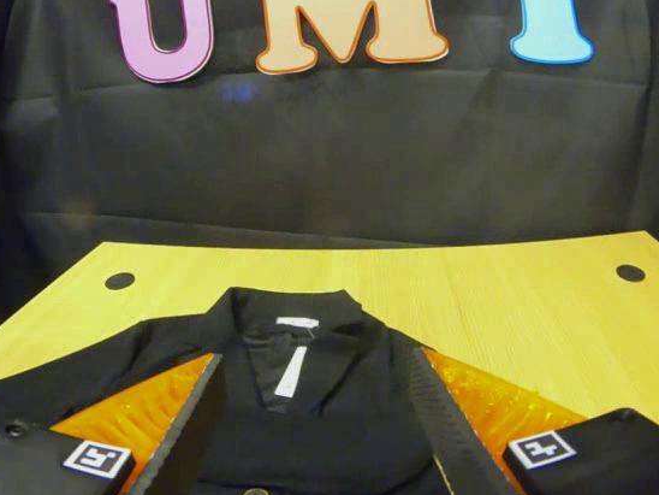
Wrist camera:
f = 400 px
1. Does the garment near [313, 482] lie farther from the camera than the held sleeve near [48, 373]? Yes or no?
No
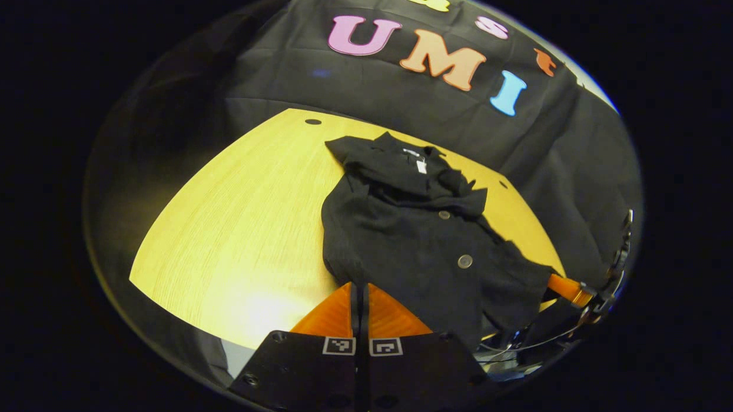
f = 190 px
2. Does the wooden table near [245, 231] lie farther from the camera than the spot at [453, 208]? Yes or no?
No
